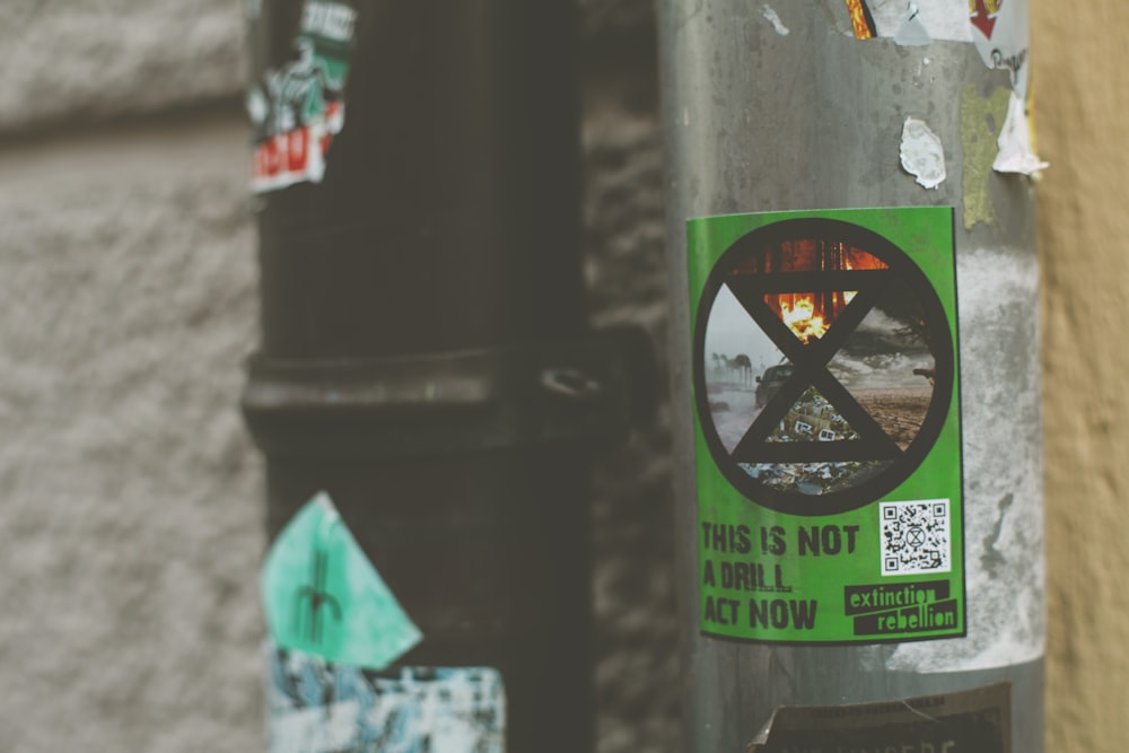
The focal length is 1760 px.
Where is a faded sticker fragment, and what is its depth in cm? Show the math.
Location: (332, 594)
Endpoints: (285, 528), (384, 666)
Apparent span = sqrt((384 - 285)^2 + (666 - 528)^2) = 170 px
Actual span: about 4.7 cm
Depth = focal length * actual span / apparent span = 1760 * 4.7 / 170 = 48.7 cm
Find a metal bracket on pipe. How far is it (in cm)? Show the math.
Location: (453, 399)
Endpoints: (246, 416), (653, 382)
Apparent span = sqrt((653 - 246)^2 + (416 - 382)^2) = 408 px
Actual span: about 11.2 cm
Depth = focal length * actual span / apparent span = 1760 * 11.2 / 408 = 48.3 cm
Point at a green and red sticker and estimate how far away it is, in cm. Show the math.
Location: (826, 425)
Endpoints: (820, 211), (837, 641)
Apparent span = sqrt((837 - 820)^2 + (641 - 211)^2) = 430 px
Actual span: about 10.2 cm
Depth = focal length * actual span / apparent span = 1760 * 10.2 / 430 = 41.7 cm
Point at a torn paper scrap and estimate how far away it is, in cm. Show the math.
Location: (1016, 142)
Endpoints: (1013, 92), (1018, 172)
Apparent span = sqrt((1018 - 1013)^2 + (172 - 92)^2) = 80 px
Actual span: about 2.0 cm
Depth = focal length * actual span / apparent span = 1760 * 2.0 / 80 = 44.0 cm
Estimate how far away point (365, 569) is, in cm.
48.4
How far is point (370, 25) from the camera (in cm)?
47.7
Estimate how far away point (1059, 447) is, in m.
0.502
